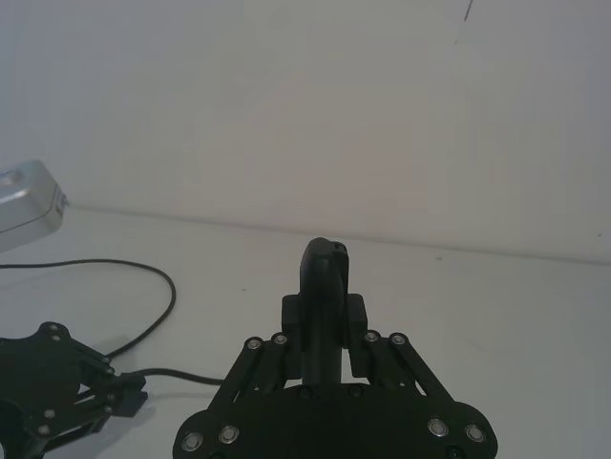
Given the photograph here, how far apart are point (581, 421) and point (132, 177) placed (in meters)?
0.639

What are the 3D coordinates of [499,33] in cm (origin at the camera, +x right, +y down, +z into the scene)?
(22.6, -23.0, 43.7)

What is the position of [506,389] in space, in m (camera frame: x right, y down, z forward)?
(0.173, 0.139, 0.322)

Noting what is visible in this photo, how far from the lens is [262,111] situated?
52.5cm

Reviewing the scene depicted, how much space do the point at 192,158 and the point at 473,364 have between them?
1.521 feet

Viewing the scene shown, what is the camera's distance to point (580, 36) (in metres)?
0.424

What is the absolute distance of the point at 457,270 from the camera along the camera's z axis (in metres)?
0.476

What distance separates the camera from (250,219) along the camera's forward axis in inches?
23.39

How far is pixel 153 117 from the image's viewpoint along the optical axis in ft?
1.830

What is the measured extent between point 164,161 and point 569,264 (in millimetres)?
603

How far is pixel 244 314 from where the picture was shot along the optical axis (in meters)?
0.385

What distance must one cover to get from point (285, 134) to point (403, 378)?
453 millimetres

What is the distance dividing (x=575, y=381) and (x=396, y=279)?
195mm

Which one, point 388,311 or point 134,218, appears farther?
point 134,218

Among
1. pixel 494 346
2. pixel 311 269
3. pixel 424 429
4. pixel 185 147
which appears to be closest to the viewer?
pixel 424 429

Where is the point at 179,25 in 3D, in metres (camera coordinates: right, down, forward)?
(-0.170, -0.270, 0.493)

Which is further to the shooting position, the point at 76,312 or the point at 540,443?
the point at 76,312

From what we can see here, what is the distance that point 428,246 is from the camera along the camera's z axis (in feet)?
1.836

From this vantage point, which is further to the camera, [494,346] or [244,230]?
[244,230]

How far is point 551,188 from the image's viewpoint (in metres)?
0.501

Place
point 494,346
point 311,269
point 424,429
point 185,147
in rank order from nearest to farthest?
point 424,429, point 311,269, point 494,346, point 185,147

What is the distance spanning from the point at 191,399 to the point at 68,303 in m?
0.201

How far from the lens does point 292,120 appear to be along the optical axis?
1.718 feet
